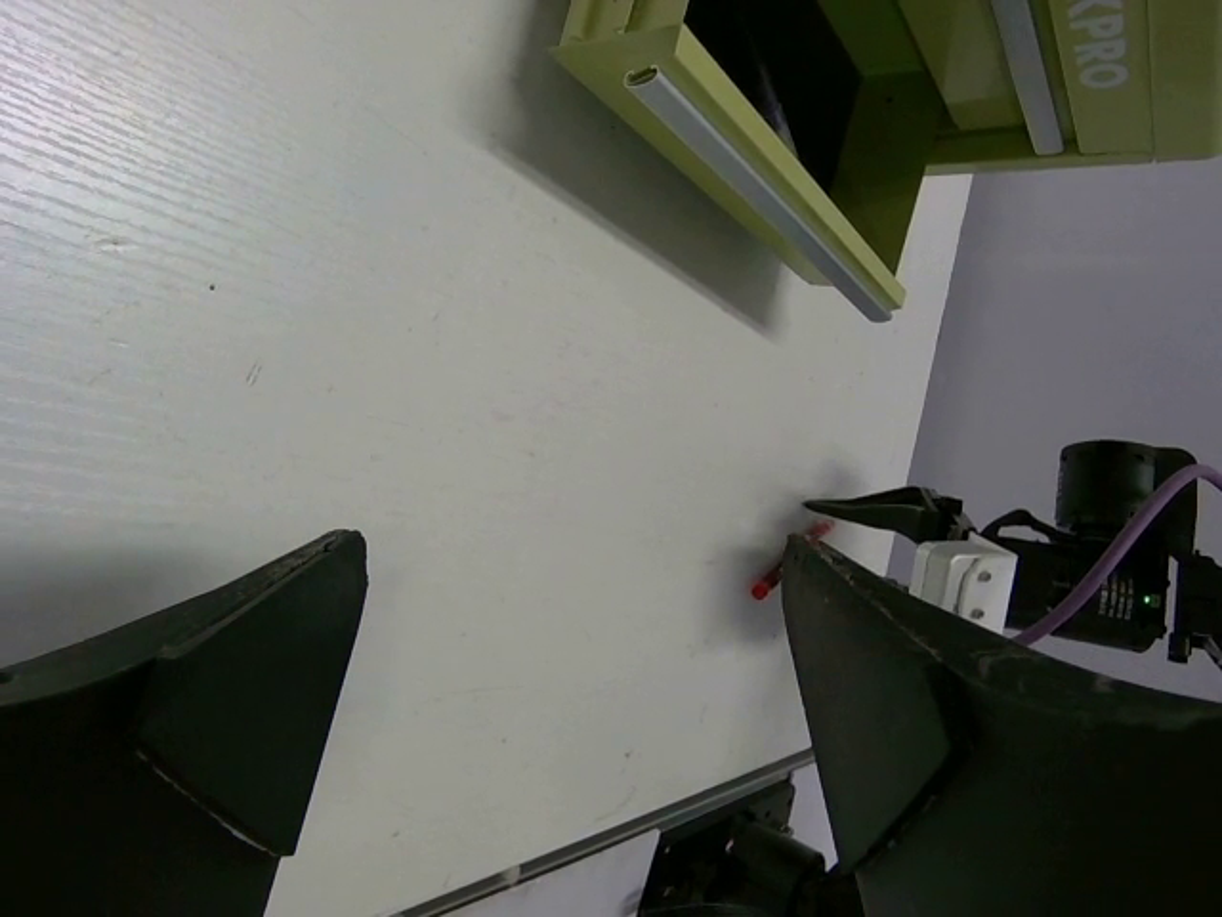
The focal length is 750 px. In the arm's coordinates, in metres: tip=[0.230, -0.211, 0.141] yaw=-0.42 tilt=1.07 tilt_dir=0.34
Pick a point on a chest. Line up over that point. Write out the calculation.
Chest: at (955, 77)
Going straight down, the gripper lands at: (247, 461)
Gap right in the picture ≈ 0.313 m
Gap up in the picture ≈ 0.151 m
Picture right, in the arm's axes = (cos(yaw), sin(yaw)) = (cos(-0.42), sin(-0.42)) = (0.913, -0.408)
Picture up, in the arm's axes = (-sin(yaw), cos(yaw)) = (0.408, 0.913)
Move = gap right * picture right + gap up * picture up = 0.313 * (0.913, -0.408) + 0.151 * (0.408, 0.913) = (0.347, 0.010) m
Target = tip + move = (0.230, -0.211) + (0.347, 0.010) = (0.577, -0.201) m
Length of the move = sqrt(0.347^2 + 0.010^2) = 0.347 m
Lined up before the move (within 0.02 m)? 0.347 >= 0.02, so no
